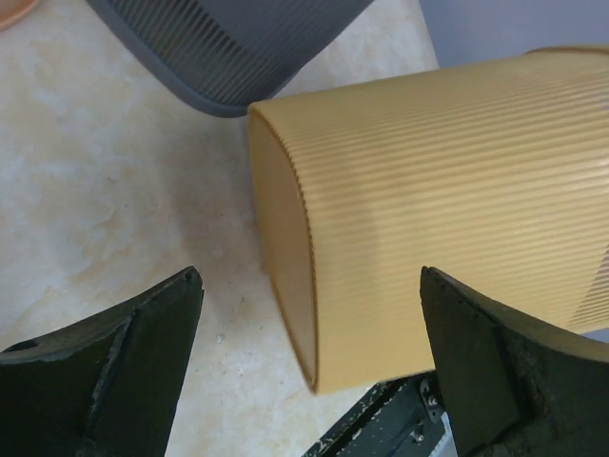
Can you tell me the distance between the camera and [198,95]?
37.3 cm

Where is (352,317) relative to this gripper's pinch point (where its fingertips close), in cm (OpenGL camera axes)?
(2.4, -3.1, -6.4)

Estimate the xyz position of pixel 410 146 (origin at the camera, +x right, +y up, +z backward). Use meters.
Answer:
(0.056, 0.046, -0.204)

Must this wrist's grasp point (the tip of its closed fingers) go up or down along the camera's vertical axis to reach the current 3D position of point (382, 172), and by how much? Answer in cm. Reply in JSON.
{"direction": "up", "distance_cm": 4.9}

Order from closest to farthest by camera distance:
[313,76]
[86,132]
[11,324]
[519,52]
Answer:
1. [11,324]
2. [86,132]
3. [313,76]
4. [519,52]

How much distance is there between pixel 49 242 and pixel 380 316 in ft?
0.850

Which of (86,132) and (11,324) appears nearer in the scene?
(11,324)

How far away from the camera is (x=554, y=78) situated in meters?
0.234

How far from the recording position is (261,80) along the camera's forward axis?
0.366 m

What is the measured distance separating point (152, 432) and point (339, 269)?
0.116 meters

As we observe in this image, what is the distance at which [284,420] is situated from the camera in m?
0.397

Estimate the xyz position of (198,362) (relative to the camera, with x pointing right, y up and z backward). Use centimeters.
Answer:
(-10.5, -12.5, -34.9)

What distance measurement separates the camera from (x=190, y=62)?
13.37 inches

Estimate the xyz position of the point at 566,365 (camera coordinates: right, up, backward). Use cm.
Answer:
(4.4, -2.3, -6.3)

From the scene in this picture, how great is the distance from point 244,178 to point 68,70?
182 millimetres

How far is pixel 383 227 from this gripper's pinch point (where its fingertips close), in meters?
0.059

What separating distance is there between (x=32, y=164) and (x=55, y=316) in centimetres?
12.0

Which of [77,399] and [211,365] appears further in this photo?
[211,365]

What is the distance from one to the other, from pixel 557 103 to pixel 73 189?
0.354m

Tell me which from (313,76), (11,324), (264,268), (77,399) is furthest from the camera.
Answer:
(313,76)

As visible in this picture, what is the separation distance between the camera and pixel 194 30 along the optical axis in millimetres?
313

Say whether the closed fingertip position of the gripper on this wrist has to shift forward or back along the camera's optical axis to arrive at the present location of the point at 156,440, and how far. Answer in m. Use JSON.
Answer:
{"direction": "back", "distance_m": 0.044}

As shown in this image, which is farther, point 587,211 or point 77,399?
point 587,211

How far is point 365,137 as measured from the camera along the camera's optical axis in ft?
0.684

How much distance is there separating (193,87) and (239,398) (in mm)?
312

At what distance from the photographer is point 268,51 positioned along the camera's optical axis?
1.054 feet

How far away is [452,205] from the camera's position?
0.644 feet
